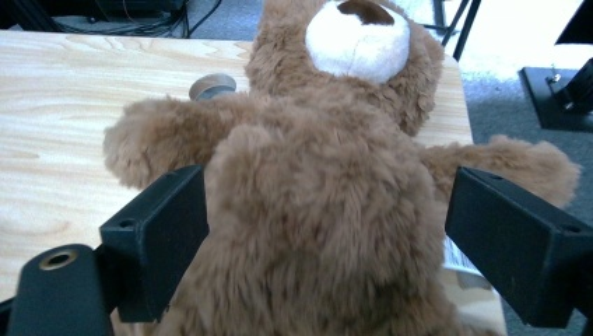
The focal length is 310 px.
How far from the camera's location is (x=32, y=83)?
0.35 m

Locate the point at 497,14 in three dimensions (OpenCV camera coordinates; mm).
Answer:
(922, -701, 1383)

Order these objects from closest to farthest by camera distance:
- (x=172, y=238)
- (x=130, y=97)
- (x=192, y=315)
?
(x=172, y=238) → (x=192, y=315) → (x=130, y=97)

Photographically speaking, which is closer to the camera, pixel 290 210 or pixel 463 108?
pixel 290 210

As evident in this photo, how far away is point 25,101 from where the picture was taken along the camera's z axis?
32.9 cm

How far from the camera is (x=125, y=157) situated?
156 mm

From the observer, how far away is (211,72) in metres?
0.34

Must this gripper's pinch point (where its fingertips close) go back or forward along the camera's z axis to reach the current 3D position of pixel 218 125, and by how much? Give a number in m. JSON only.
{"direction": "forward", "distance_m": 0.065}

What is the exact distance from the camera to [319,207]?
12.3 cm

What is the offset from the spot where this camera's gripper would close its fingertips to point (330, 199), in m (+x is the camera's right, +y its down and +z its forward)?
(0.005, 0.006, 0.012)

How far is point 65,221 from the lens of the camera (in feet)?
0.80

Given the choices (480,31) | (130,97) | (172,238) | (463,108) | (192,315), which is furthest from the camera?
(480,31)

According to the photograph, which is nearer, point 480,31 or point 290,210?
point 290,210

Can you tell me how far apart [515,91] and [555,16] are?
1.923 feet

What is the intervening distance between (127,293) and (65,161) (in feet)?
0.92

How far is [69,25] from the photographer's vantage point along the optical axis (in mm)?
1408

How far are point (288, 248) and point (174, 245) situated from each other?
57mm

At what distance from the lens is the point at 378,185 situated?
128mm

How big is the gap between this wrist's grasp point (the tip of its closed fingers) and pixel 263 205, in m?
0.03

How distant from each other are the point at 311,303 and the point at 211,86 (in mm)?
265

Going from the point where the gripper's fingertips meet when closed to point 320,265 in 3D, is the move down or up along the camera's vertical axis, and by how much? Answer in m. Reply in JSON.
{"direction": "down", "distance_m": 0.032}

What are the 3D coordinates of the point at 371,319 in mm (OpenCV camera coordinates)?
(30, 61, 121)

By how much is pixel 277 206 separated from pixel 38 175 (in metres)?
0.27

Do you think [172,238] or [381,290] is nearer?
[172,238]

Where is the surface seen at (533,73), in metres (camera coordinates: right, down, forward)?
(0.887, -0.352, 1.126)

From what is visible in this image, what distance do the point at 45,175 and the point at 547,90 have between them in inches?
55.54

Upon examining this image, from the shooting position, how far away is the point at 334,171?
130mm
